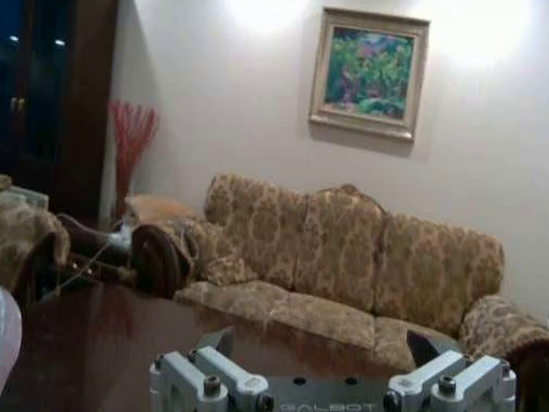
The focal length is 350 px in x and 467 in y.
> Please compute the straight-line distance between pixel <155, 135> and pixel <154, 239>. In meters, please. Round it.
1.27 m
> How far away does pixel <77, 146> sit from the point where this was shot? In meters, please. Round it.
3.00 m
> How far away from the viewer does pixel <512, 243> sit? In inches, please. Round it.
92 in
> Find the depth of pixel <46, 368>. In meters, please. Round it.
0.92 m
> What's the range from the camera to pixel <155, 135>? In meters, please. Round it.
3.11 m
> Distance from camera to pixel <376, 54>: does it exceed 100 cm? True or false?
true
